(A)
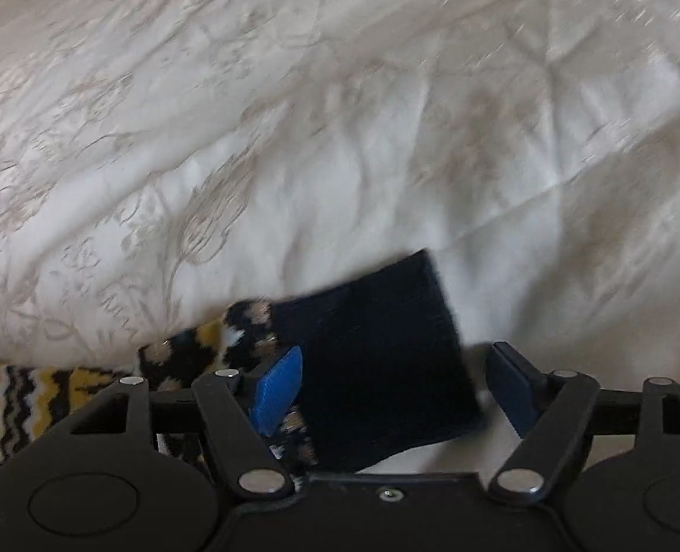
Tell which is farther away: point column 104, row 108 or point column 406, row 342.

point column 104, row 108

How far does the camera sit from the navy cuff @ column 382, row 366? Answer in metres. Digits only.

0.143

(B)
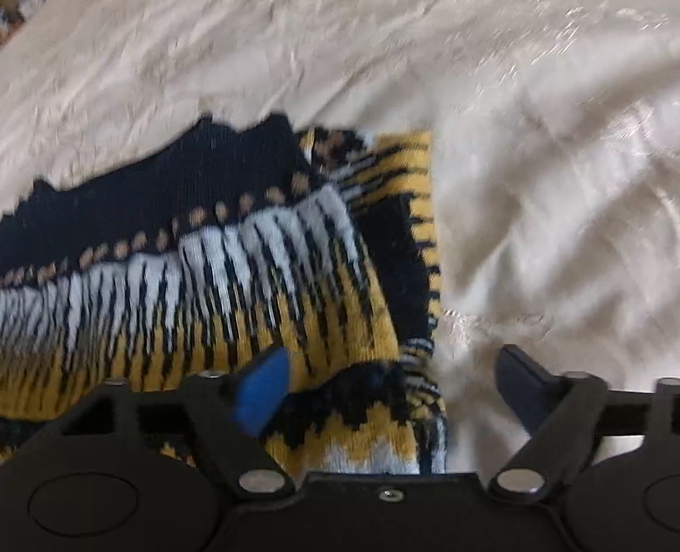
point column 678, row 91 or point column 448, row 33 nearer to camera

point column 678, row 91

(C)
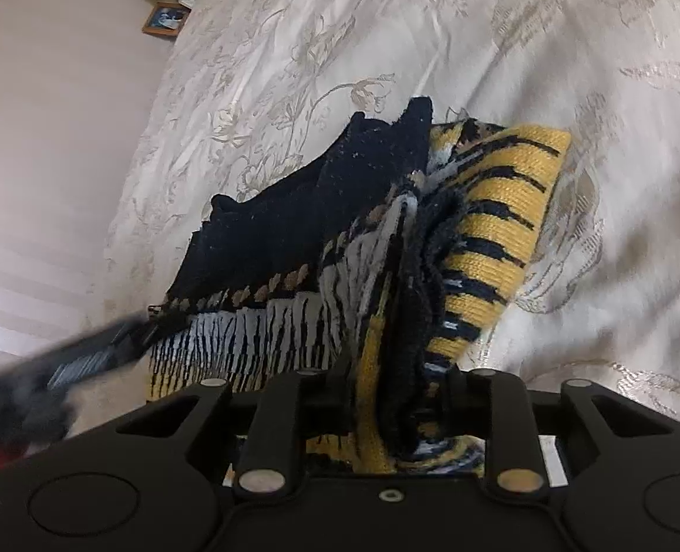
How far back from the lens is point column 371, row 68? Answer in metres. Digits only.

0.264

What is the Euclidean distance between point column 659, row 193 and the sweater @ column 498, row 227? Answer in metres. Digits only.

0.069

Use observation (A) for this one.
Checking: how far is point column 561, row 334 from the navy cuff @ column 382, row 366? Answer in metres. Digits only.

0.059

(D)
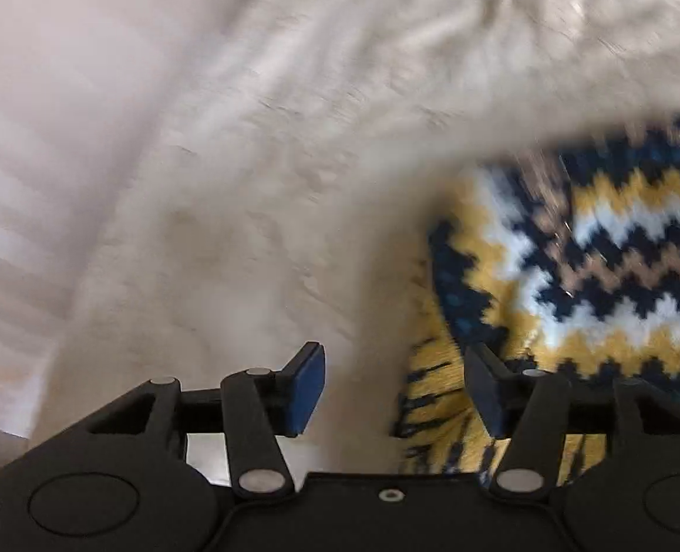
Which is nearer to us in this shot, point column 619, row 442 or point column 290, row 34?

point column 619, row 442

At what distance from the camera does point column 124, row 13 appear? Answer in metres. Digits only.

0.989

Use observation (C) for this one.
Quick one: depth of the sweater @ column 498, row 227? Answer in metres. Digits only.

0.109

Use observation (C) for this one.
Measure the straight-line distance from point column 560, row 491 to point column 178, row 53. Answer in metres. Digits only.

1.053

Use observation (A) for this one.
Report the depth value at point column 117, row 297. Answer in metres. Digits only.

0.230

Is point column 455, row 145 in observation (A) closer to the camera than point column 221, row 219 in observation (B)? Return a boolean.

true

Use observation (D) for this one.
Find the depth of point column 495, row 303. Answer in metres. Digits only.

0.206

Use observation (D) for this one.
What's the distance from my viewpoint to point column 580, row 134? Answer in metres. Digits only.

0.214

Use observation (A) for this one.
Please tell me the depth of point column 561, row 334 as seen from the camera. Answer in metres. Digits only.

0.120

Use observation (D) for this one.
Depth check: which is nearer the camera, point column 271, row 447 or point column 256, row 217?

point column 271, row 447

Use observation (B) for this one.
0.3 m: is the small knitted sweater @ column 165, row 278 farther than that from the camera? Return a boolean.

false

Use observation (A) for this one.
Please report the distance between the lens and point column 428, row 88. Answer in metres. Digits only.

0.173

